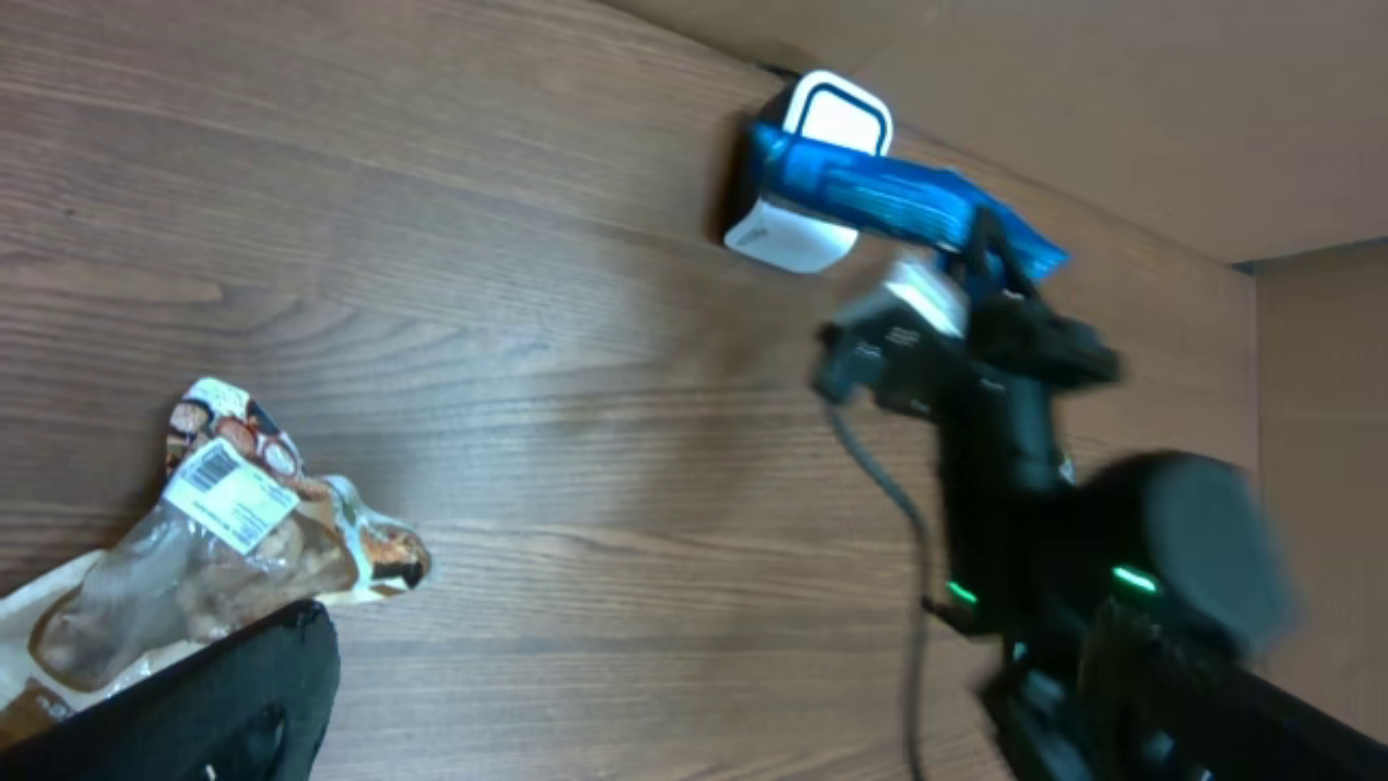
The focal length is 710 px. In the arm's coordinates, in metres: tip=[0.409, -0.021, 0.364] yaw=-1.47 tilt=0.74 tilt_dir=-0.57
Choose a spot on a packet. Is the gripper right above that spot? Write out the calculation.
Packet: pixel (256, 539)
Going straight down, the gripper lands at: (386, 500)
Gap right in the image ≈ -0.064 m
Gap up in the image ≈ -0.014 m
Image right, in the arm's axes = (cos(yaw), sin(yaw)) = (cos(-1.47), sin(-1.47)) = (0.101, -0.995)
Image up, in the arm's axes = (-sin(yaw), cos(yaw)) = (0.995, 0.101)
Move = gap right × image right + gap up × image up = -0.064 × (0.101, -0.995) + (-0.014) × (0.995, 0.101) = (-0.020, 0.062) m
Goal = tip + move = (0.409, -0.021) + (-0.020, 0.062) = (0.389, 0.041) m
Distance to move = √((-0.020)² + 0.062²) = 0.065 m
Lined up (within 0.02 m)? 0.065 ≥ 0.02, so no
